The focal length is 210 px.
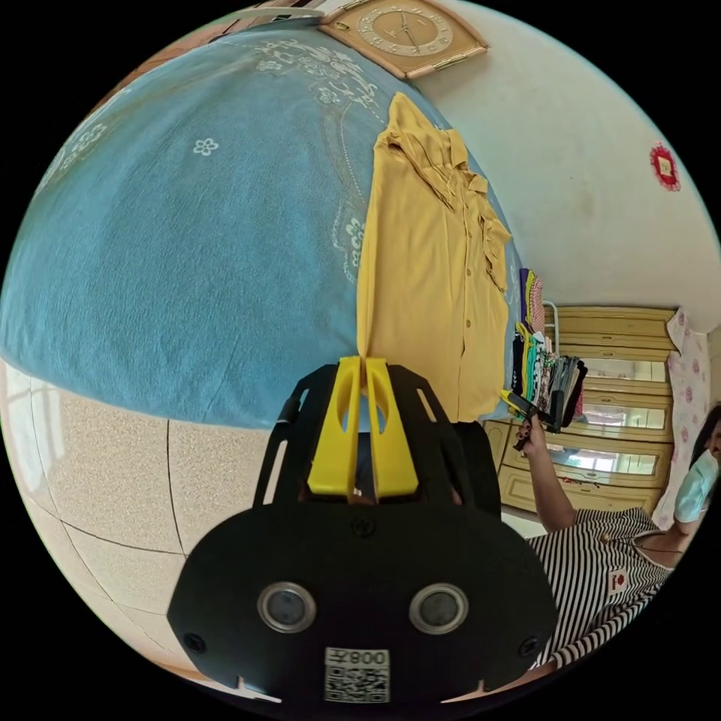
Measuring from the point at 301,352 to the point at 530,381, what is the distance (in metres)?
0.85

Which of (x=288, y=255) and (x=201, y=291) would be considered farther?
(x=288, y=255)

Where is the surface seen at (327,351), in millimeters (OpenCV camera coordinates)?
(-28, -12, 164)

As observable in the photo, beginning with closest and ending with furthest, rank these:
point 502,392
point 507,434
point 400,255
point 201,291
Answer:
point 201,291 → point 400,255 → point 502,392 → point 507,434

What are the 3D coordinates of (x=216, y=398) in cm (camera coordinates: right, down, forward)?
(-9.3, 2.0, 11.4)

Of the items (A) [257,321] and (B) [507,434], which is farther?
(B) [507,434]

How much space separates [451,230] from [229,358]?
1.285 ft

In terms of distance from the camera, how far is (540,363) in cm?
64.2

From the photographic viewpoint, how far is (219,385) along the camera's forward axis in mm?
113

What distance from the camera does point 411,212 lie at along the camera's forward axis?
0.23 metres

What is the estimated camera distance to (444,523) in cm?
4.6

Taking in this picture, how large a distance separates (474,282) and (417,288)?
0.22 m

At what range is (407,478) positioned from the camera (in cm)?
6.3

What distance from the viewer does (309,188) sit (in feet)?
0.45

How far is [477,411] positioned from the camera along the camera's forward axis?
359 mm

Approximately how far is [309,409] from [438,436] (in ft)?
0.18

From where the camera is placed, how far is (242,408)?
128mm

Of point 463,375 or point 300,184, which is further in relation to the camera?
point 463,375

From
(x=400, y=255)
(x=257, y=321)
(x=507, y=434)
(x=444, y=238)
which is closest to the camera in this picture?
(x=257, y=321)

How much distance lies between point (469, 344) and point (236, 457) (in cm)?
74.1

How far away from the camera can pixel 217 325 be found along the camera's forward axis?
10.8 centimetres

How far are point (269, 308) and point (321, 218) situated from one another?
90mm

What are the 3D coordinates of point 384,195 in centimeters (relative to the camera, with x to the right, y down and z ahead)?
(2.4, -19.5, 19.4)
